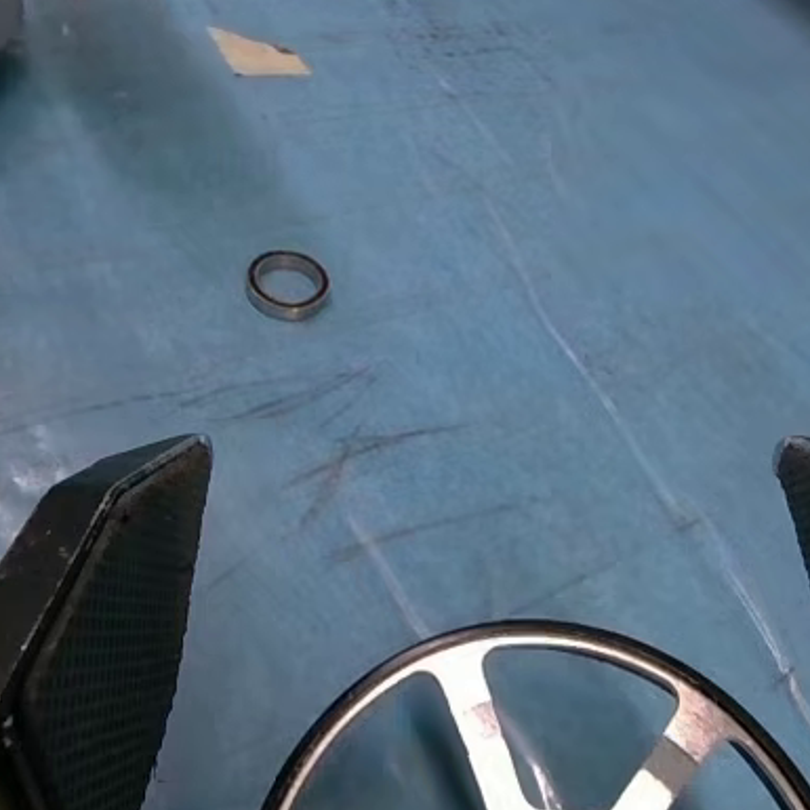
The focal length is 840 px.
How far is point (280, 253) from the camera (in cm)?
20.5
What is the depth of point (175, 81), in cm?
24.1
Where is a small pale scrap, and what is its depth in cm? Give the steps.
Pixel: (249, 57)
Endpoints: (220, 49), (309, 75)
Span in the image = √((309 − 220)² + (75 − 49)²) = 93 px
Actual span ≈ 2.8 cm
Depth = focal length × actual span ÷ span in the image = 840 × 2.8 ÷ 93 = 25.3 cm
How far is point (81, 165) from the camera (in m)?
0.210
